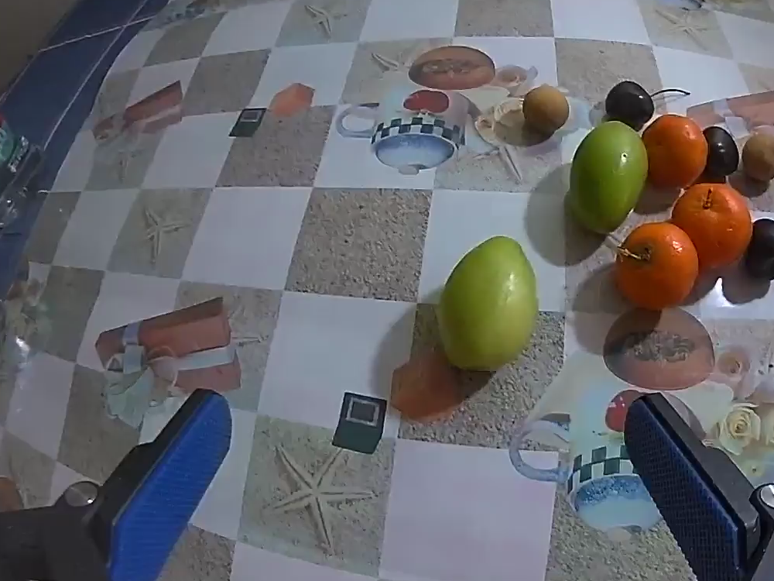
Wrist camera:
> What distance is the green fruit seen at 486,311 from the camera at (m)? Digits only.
0.174
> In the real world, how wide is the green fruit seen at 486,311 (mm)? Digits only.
38
